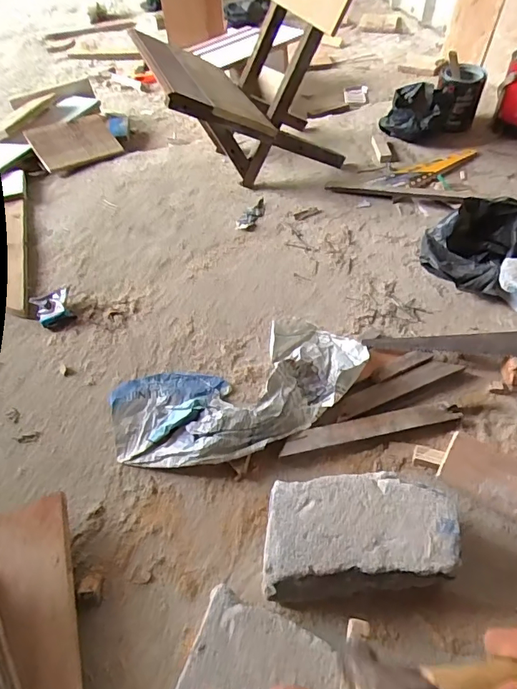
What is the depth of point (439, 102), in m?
1.063
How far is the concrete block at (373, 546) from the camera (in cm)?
51.8
